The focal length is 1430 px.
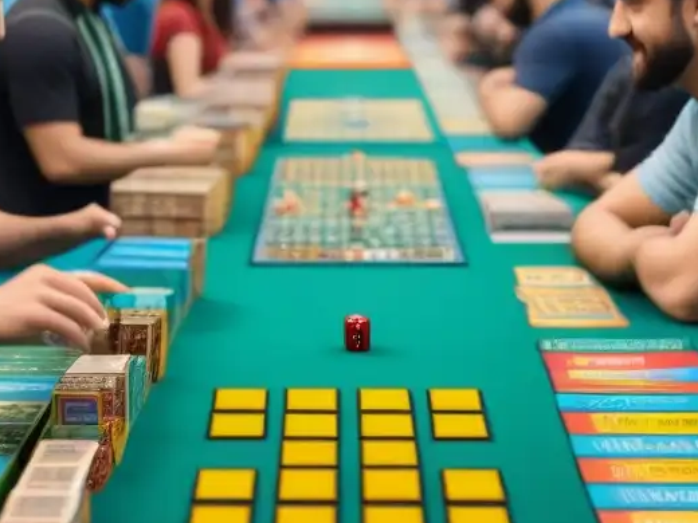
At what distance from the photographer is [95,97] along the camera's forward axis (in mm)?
3606

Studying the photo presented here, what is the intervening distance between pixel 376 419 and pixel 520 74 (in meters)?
3.12

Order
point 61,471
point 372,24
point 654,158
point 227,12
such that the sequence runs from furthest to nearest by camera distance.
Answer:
point 372,24, point 227,12, point 654,158, point 61,471

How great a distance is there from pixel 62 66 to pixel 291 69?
3.51m

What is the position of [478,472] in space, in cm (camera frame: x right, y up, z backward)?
(16, -26, -178)

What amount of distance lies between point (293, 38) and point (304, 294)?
605 centimetres

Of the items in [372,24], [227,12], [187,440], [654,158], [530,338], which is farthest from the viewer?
[372,24]

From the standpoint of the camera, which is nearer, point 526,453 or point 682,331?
point 526,453

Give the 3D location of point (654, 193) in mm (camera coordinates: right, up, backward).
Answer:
(628, 139, -2934)

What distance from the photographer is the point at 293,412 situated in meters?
1.99

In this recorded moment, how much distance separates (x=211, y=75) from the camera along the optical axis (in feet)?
21.0

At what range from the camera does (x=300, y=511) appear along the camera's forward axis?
1.66 metres

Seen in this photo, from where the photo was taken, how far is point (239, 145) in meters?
3.73

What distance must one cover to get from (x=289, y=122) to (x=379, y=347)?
2.68 m

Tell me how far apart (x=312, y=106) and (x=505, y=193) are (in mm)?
2018

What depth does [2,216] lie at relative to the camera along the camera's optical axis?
2578 mm

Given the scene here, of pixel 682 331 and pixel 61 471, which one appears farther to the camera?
pixel 682 331

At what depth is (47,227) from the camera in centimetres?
262

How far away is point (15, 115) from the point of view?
3444 millimetres

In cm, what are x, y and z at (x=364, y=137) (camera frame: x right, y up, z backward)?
(5, 40, -459)

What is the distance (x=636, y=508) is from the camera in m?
1.68

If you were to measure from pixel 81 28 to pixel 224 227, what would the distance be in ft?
2.45

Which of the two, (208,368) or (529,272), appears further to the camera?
(529,272)
